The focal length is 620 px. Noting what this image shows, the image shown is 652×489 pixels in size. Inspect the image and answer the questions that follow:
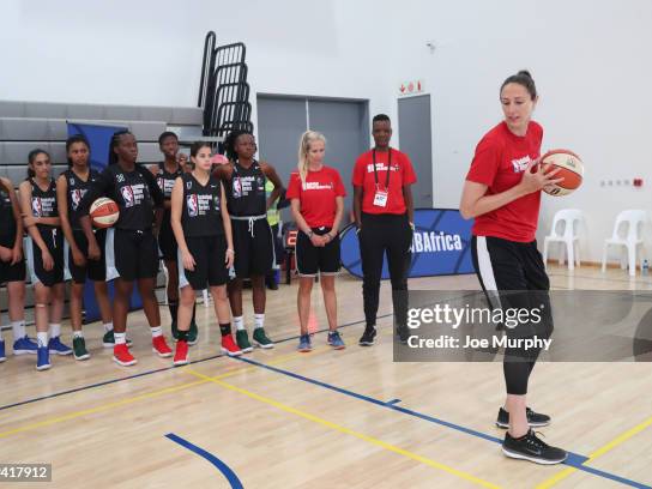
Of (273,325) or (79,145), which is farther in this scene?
(273,325)

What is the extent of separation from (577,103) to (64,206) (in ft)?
23.4

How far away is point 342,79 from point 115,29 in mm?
3888

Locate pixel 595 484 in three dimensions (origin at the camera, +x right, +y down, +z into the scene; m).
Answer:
(1.12, 1.00, 2.57)

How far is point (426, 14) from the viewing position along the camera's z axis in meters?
10.5

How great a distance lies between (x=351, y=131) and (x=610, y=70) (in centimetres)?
441

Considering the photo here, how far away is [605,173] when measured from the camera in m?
8.62

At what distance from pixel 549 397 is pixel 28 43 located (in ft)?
23.8

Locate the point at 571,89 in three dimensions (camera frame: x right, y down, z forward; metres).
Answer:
(3.51, -2.22, 8.84)

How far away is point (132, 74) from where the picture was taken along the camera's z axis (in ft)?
28.0

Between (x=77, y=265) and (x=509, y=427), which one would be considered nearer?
(x=509, y=427)

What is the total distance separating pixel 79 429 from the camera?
11.3ft

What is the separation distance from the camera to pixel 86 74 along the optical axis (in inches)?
320

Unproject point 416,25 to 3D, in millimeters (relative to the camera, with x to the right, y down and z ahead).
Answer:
(1566, -3784, 10692)

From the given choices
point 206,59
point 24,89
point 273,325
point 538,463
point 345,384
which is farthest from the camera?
point 206,59

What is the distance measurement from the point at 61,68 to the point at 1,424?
5659mm

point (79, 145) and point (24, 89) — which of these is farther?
point (24, 89)

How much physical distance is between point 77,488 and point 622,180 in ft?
26.0

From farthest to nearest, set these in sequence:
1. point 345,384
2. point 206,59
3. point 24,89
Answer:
point 206,59, point 24,89, point 345,384

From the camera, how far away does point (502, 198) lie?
2.57 metres

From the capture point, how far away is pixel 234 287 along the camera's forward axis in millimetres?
4974

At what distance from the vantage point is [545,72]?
9.10m

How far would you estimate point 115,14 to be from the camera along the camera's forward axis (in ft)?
27.4
